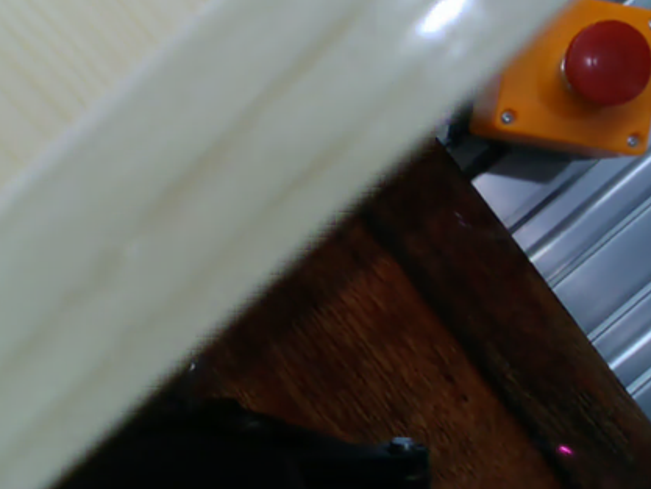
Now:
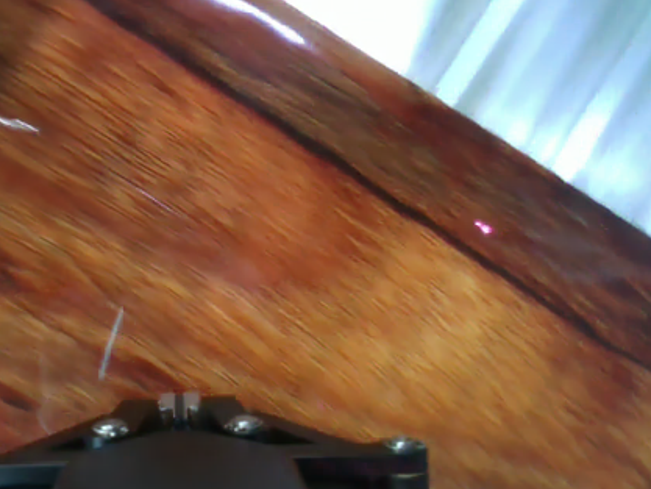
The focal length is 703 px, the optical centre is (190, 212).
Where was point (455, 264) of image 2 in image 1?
out of view
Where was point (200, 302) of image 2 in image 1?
out of view
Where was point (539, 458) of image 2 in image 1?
out of view
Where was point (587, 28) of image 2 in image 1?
out of view
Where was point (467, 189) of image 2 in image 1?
out of view
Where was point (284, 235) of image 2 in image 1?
out of view
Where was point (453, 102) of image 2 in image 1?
out of view
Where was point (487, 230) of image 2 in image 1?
out of view
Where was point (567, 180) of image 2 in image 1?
out of view
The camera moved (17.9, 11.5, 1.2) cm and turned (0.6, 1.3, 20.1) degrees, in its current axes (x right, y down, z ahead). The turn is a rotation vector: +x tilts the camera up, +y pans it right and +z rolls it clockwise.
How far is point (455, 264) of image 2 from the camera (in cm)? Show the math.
Same point in image 1: out of view, so can't triangulate
Estimated depth: about 40.1 cm
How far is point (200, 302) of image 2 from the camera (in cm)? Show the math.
Same point in image 1: out of view, so can't triangulate
Estimated depth: about 39.9 cm
